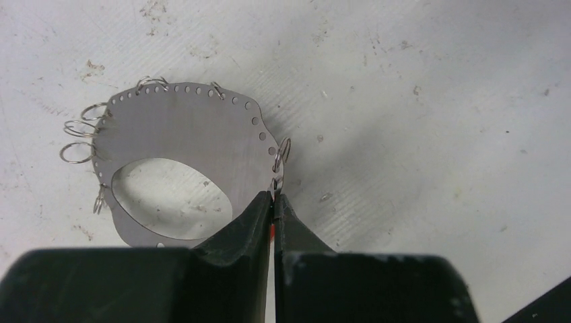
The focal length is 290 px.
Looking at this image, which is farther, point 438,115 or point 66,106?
point 66,106

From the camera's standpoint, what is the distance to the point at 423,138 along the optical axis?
212 mm

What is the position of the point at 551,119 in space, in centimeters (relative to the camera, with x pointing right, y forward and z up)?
(19.0, 20.4, 3.3)

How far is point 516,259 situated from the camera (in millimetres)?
212

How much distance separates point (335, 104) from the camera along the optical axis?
215 mm

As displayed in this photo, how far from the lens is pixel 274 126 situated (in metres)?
0.22

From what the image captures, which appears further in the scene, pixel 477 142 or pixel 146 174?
pixel 146 174

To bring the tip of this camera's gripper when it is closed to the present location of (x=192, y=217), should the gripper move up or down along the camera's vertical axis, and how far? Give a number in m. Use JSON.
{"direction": "down", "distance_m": 0.024}

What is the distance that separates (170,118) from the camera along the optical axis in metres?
0.21

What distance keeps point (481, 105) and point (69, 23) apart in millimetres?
320

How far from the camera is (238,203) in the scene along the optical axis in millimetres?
218

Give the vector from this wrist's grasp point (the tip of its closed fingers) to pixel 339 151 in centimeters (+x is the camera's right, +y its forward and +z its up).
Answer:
(4.7, 6.8, 2.7)

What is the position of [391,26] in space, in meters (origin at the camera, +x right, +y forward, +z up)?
(0.078, 0.209, 0.100)

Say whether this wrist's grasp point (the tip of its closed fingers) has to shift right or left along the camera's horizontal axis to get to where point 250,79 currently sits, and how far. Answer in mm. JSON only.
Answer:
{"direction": "left", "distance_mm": 20}

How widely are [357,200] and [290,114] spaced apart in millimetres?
81

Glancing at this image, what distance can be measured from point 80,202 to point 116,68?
112 millimetres

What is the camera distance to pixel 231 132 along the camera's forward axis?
0.686ft

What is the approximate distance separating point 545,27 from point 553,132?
0.240 feet

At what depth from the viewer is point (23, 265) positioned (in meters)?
0.03

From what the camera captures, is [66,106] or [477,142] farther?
[66,106]

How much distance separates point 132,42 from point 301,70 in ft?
0.44

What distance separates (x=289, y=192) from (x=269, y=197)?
0.09 meters

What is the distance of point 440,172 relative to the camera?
0.21 meters

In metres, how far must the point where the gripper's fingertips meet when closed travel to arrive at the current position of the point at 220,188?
0.08

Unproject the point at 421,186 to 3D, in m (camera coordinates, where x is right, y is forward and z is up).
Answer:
(0.102, 0.214, -0.016)
